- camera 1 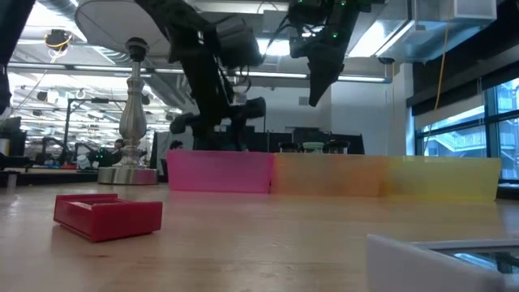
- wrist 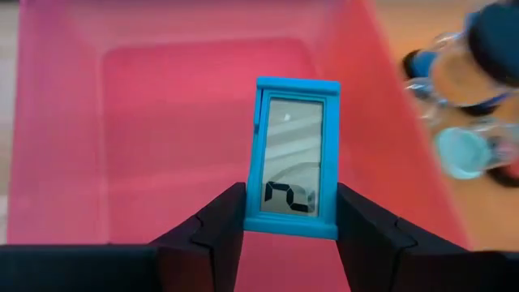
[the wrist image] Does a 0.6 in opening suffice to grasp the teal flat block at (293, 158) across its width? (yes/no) No
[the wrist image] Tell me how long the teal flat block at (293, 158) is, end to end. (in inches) 2.3
